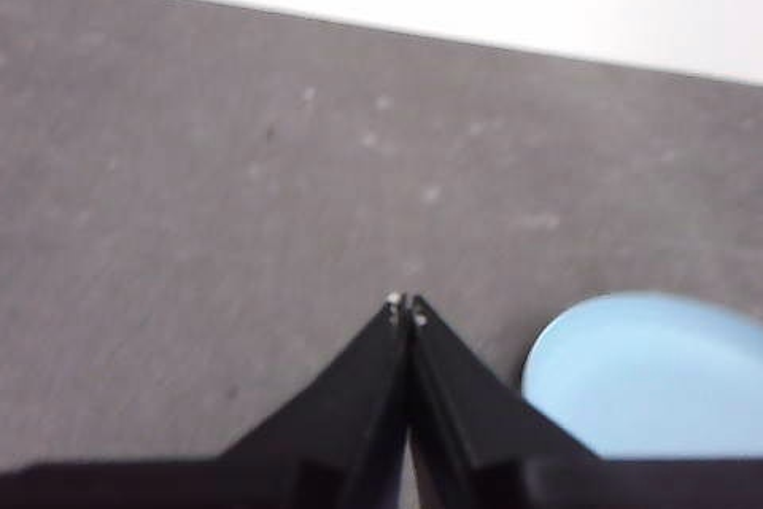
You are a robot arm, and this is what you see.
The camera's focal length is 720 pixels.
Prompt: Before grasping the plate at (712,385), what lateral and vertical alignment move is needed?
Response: The lateral and vertical move bringing the gripper in line with the plate at (712,385) is 0.167 meters to the right and 0.174 meters down.

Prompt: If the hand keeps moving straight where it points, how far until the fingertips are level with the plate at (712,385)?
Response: The along-axis distance from the fingertips to the plate at (712,385) works out to 0.215 meters.

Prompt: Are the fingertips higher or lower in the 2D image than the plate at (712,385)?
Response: The fingertips are higher in the 2D image.

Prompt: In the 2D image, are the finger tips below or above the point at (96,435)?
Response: In the 2D image, the finger tips are above the point at (96,435).

